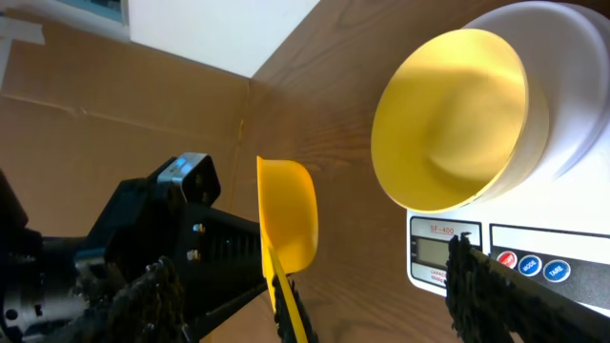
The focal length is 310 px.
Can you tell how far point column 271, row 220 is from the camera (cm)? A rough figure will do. ~14 centimeters
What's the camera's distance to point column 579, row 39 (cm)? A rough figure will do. ~17 centimeters
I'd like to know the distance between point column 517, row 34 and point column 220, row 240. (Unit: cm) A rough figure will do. ~23 centimeters
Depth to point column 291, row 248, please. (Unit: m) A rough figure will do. ~0.15 meters
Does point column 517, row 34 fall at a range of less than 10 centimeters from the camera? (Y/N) N
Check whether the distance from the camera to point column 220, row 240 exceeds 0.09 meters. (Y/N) Y
